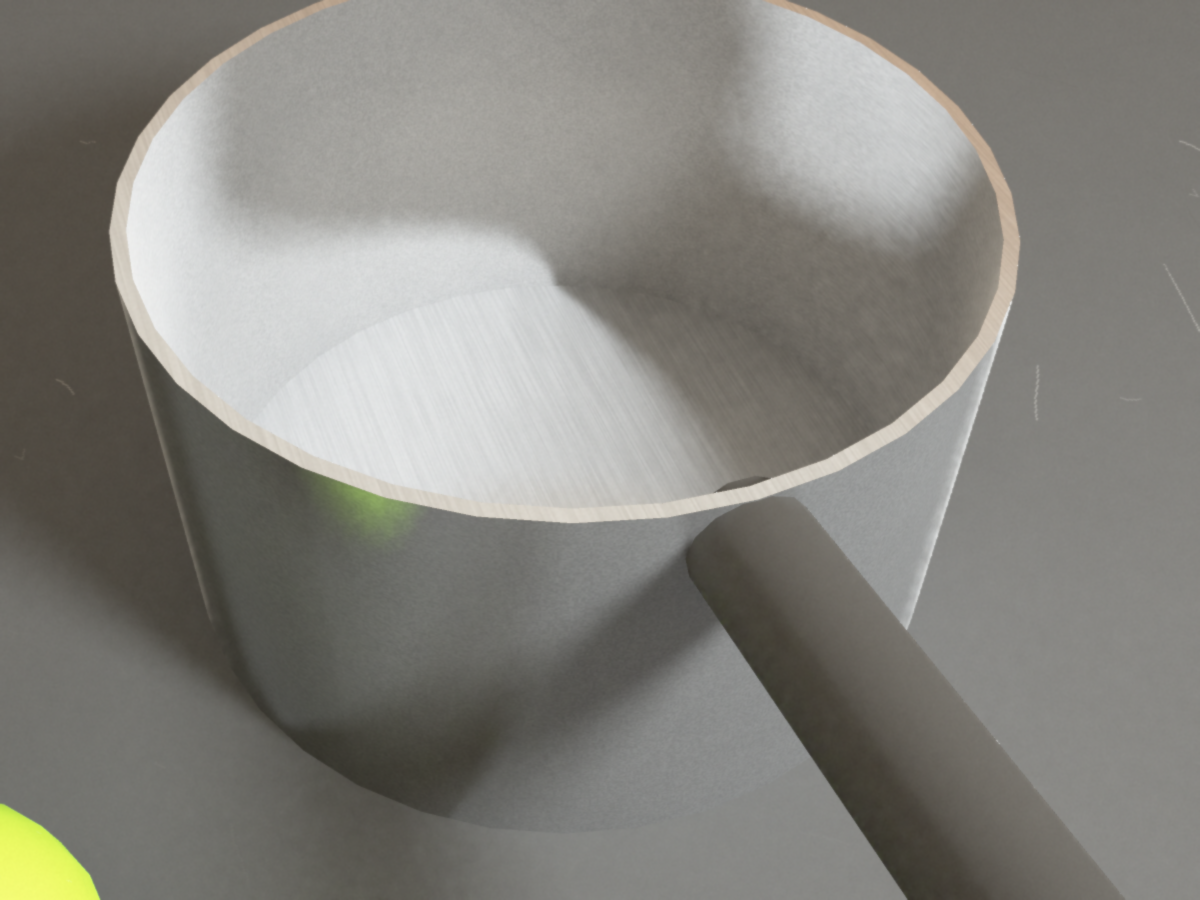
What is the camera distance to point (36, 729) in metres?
0.332

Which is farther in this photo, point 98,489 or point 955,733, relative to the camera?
point 98,489

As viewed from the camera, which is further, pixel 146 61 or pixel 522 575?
pixel 146 61

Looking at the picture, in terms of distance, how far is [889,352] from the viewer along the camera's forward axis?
1.232 feet

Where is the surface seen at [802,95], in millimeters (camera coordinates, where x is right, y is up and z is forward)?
(46, 80, 366)

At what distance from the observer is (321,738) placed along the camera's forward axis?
12.61 inches

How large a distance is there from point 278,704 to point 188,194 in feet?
0.349

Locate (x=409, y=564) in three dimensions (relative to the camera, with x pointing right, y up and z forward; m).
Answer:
(-0.031, -0.019, 0.262)

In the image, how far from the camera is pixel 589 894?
31.0 centimetres

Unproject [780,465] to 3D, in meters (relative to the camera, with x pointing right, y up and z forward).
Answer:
(0.043, -0.004, 0.385)

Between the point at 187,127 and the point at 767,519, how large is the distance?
0.155 m

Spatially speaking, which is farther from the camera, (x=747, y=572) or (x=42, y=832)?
(x=42, y=832)

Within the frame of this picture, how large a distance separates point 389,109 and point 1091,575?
19.4 cm

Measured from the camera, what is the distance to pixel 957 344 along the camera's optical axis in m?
0.333

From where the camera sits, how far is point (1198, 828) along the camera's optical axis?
1.062 ft

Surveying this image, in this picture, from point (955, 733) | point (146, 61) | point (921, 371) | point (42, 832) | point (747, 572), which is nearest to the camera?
point (955, 733)

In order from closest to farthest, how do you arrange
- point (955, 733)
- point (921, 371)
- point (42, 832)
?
1. point (955, 733)
2. point (42, 832)
3. point (921, 371)

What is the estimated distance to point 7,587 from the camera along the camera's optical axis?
0.357 m

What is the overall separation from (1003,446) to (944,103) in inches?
3.94

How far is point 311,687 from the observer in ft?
1.008

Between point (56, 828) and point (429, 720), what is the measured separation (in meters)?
0.082

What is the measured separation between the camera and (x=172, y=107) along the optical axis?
0.322 m

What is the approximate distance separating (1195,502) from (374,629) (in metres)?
0.211
